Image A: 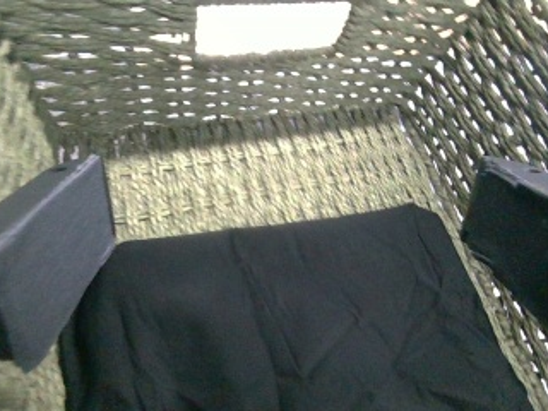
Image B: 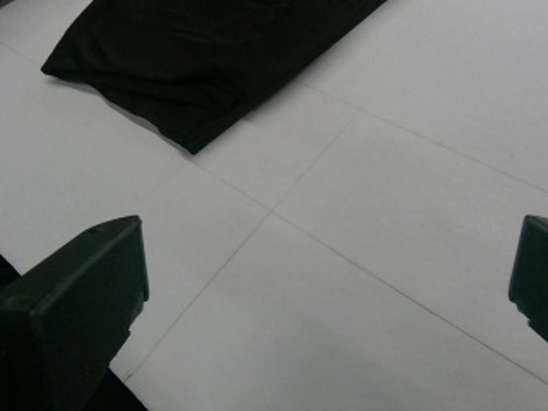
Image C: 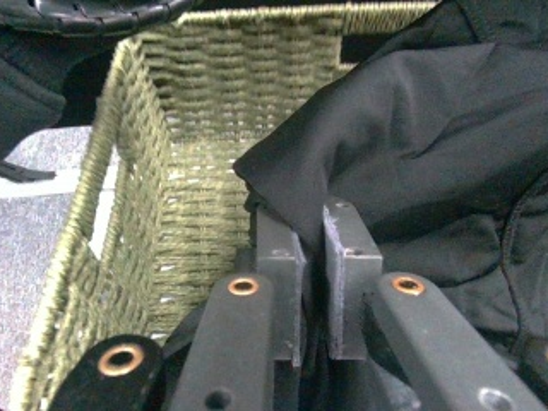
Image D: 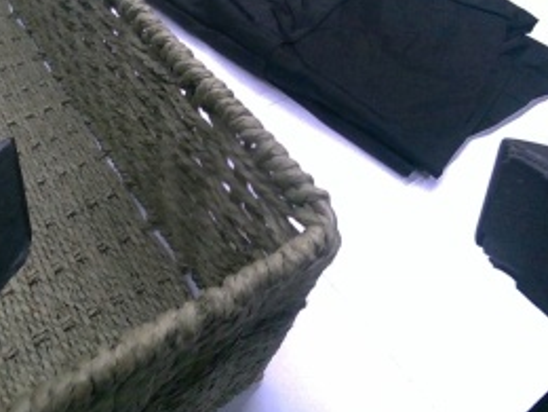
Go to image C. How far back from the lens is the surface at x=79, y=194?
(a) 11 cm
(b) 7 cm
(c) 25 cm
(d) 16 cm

(d) 16 cm

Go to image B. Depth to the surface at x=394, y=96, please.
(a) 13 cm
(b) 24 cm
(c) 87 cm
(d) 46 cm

(b) 24 cm

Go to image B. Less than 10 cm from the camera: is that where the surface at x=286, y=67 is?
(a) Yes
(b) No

(b) No

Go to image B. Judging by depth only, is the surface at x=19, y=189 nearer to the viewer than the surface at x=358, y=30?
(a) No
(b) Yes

(b) Yes

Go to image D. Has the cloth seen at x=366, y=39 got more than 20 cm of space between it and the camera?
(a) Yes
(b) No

(a) Yes

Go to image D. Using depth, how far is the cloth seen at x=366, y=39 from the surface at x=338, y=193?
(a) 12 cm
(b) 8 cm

(a) 12 cm

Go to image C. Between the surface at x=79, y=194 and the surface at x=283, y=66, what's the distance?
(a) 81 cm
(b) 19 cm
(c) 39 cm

(b) 19 cm

